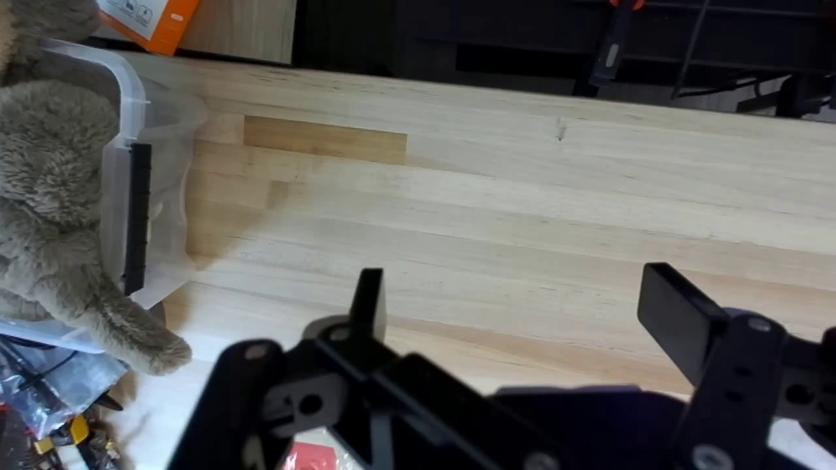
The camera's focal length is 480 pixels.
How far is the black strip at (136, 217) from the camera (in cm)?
42.6
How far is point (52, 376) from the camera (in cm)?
55.7
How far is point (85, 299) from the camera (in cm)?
40.9
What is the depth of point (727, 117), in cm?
45.3
